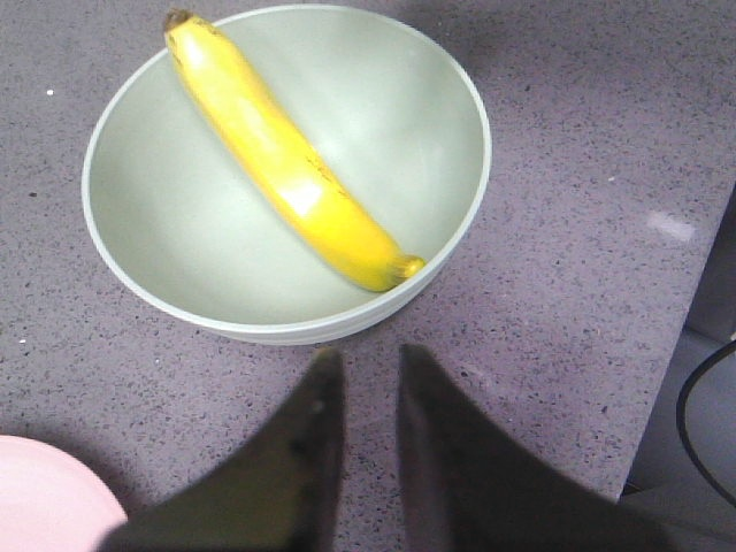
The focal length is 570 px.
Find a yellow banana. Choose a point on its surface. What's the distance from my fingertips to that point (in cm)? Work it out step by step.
Where the fingertips would meet: pixel (366, 414), depth ≈ 11.6 cm
Yellow banana: pixel (289, 173), depth ≈ 30.4 cm
Forward = object depth - fingertip depth = 30.4 - 11.6 = 18.8 cm
Right of the fingertips ≈ -4.2 cm
Down from the fingertips ≈ -7.6 cm
Total distance = √(forward² + right² + down²) = √(18.8² + (-4.2)² + (-7.6)²) = 20.7 cm
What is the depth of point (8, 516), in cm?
27.7
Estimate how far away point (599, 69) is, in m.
0.408
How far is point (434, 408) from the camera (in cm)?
8.6
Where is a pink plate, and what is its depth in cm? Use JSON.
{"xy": [46, 506], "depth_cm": 27.6}
